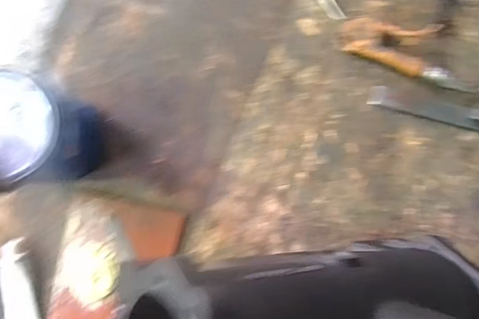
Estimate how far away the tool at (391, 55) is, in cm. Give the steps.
Opposite edges: (340, 47), (456, 80)
Real size parallel to the image plane ≈ 17.3 cm
Apparent size = √((456 − 340)² + (80 − 47)²) = 121 px
Focal length ≈ 390 px
Distance from the camera = focal length × real size / apparent size = 390 × 17.3 / 121 = 55.8 cm
